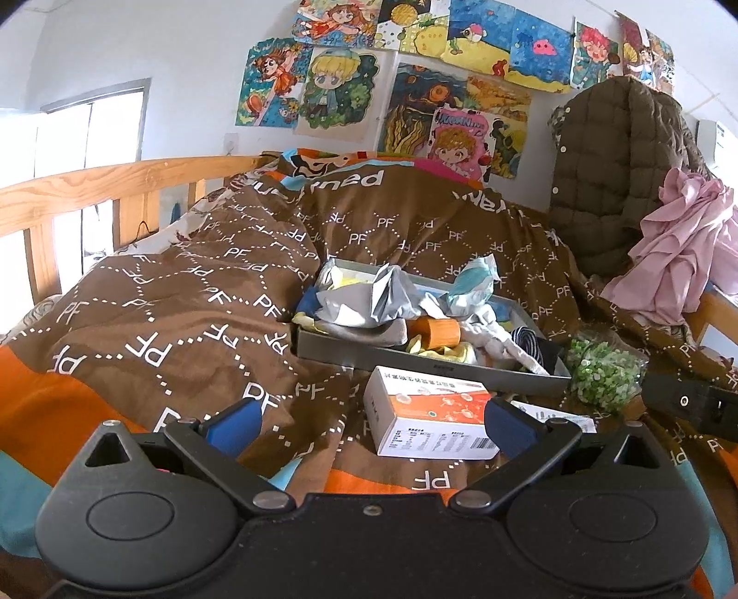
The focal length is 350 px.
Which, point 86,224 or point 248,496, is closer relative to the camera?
point 248,496

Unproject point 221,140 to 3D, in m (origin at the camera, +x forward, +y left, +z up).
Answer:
(1.143, 0.601, 0.703)

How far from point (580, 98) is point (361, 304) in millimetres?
1027

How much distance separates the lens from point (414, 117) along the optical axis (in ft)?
3.601

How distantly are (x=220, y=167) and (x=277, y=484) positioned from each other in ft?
2.673

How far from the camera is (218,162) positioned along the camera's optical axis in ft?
2.406

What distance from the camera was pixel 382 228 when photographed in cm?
69.6

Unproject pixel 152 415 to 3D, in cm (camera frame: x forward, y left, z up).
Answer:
(20.0, 15.5, -6.9)

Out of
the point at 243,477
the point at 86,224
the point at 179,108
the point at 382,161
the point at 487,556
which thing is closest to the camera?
the point at 487,556

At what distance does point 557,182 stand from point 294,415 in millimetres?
1035

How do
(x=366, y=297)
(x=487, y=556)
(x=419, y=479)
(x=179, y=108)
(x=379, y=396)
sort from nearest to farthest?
(x=487, y=556), (x=419, y=479), (x=379, y=396), (x=366, y=297), (x=179, y=108)

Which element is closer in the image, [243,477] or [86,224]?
[243,477]

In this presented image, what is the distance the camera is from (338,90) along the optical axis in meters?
1.062

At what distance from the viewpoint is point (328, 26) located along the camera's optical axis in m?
0.937

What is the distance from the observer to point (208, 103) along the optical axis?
3.520 feet

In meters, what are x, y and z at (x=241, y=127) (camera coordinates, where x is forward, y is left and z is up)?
(1.122, 0.511, 0.738)

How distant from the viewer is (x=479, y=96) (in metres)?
1.045

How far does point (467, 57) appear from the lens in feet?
3.206

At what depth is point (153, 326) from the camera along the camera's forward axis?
9.41 inches

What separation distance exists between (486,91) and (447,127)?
226mm

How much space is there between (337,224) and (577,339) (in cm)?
50.0

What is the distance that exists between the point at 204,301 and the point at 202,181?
53.6 centimetres

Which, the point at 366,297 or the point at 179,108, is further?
the point at 179,108
